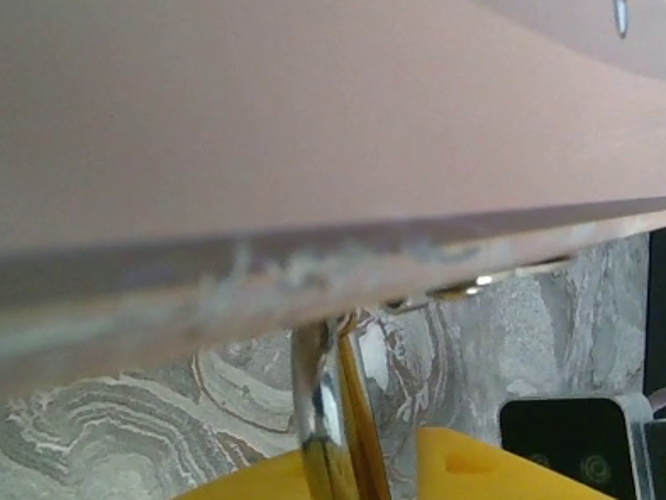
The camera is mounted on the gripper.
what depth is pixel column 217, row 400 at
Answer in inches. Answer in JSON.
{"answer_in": 5.7}

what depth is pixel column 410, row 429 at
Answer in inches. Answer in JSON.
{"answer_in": 8.4}

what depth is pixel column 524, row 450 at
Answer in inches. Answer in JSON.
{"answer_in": 8.0}

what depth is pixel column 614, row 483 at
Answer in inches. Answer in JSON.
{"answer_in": 7.3}

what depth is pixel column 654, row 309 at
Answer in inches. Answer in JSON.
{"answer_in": 20.4}

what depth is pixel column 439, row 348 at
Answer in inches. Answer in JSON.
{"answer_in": 9.0}

